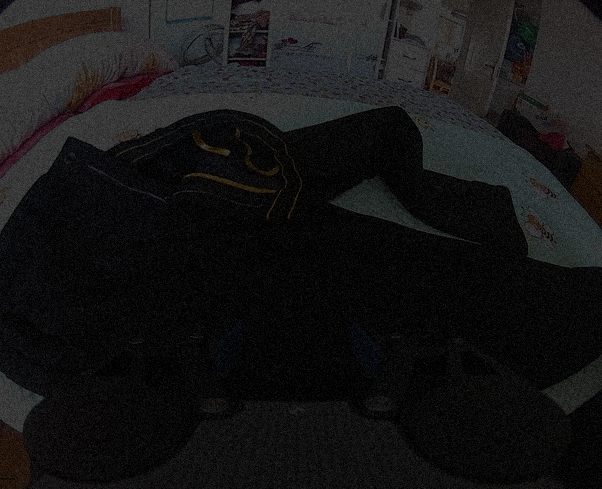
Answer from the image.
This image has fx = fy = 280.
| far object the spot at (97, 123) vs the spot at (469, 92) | the spot at (469, 92) |
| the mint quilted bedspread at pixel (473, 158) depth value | 62.0 centimeters |
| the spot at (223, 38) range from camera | 173.4 centimeters |
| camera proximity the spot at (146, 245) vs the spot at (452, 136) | the spot at (146, 245) |
